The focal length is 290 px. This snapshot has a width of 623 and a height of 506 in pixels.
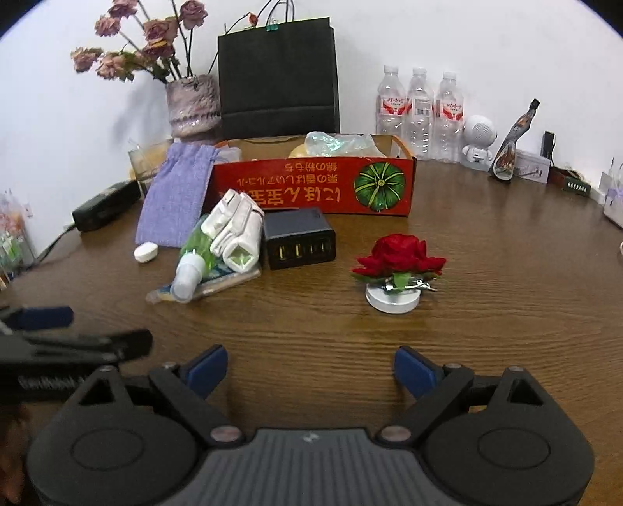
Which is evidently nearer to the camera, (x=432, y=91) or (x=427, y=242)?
(x=427, y=242)

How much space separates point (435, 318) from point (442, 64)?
636mm

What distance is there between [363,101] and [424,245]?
56.5cm

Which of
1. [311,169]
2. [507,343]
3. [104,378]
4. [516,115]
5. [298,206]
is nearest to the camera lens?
[104,378]

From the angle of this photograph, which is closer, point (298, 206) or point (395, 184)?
point (395, 184)

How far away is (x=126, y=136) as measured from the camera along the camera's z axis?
701 mm

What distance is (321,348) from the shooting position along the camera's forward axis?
177 millimetres

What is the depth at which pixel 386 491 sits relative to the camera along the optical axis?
38 mm

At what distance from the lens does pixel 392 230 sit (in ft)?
0.992

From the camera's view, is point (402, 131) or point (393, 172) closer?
point (393, 172)

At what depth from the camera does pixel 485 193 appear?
41.0cm

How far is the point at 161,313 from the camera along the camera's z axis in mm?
210

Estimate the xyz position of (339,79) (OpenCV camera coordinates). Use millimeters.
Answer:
(61, -468, 556)

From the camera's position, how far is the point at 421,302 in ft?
0.675

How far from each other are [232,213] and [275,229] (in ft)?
0.137

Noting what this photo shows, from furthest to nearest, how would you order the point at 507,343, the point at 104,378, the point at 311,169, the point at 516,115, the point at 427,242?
the point at 516,115 > the point at 311,169 > the point at 427,242 > the point at 507,343 > the point at 104,378

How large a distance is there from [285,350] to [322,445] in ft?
0.418

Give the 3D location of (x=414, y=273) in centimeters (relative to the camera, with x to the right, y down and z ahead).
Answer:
(6.7, -0.4, 18.4)

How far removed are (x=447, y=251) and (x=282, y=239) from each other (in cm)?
16.0

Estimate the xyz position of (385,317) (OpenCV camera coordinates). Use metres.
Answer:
(0.050, 0.026, 0.196)

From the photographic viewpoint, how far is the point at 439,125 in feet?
1.796

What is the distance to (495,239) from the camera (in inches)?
11.01

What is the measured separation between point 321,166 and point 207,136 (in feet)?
1.486
